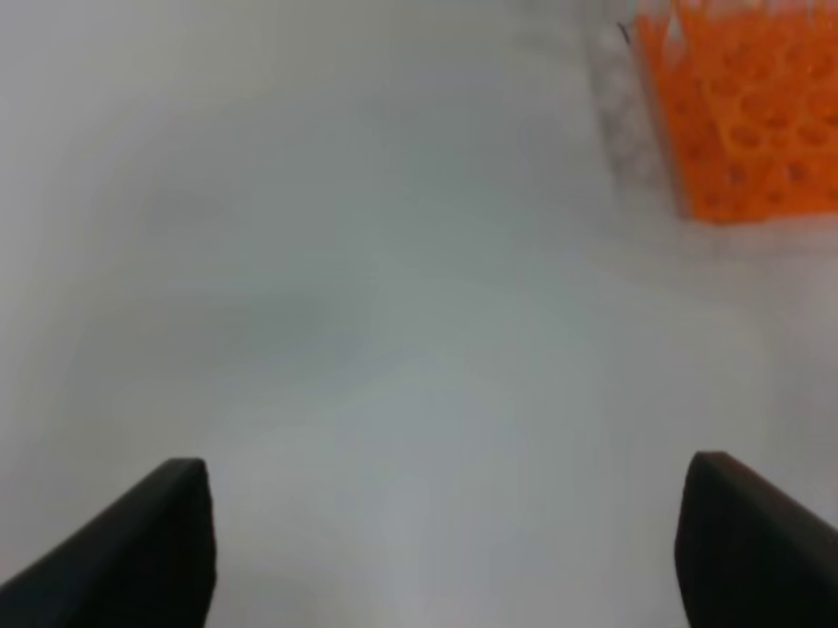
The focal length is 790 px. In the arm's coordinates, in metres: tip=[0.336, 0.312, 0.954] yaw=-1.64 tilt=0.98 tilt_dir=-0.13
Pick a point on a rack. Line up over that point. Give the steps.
Rack: pixel (760, 118)
Where the gripper would land: below the picture
Gap right in the picture ≈ 0.187 m
Gap up in the picture ≈ 0.274 m
Picture right, in the arm's axes = (cos(yaw), sin(yaw)) = (cos(-1.64), sin(-1.64)) = (-0.069, -0.998)
Picture up, in the arm's axes = (-sin(yaw), cos(yaw)) = (0.998, -0.069)
Move = gap right · picture right + gap up · picture up = 0.187 · (-0.069, -0.998) + 0.274 · (0.998, -0.069) = (0.261, -0.206) m
Goal = tip + move = (0.336, 0.312) + (0.261, -0.206) = (0.597, 0.106) m
Length of the move = √(0.261² + (-0.206)²) = 0.333 m
Lined up already (within 0.02 m)? 0.333 ≥ 0.02, so no
